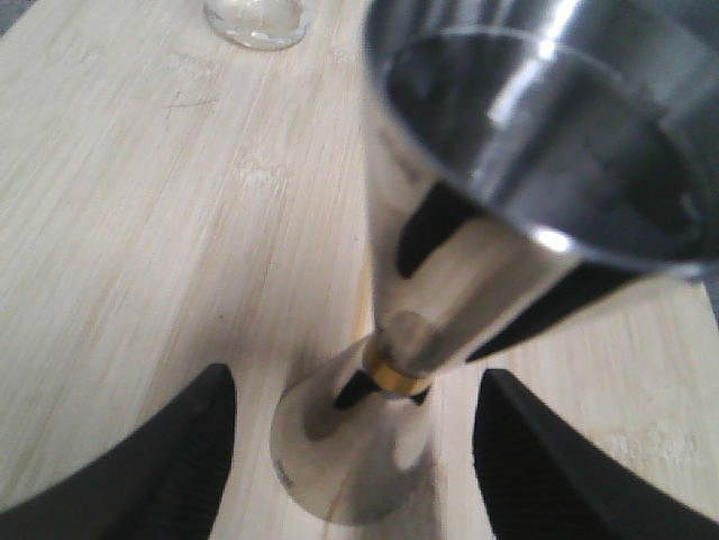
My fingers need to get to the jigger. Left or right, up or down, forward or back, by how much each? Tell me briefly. It needs 2.9 centimetres to the right, 5.8 centimetres up and 1.0 centimetres back.
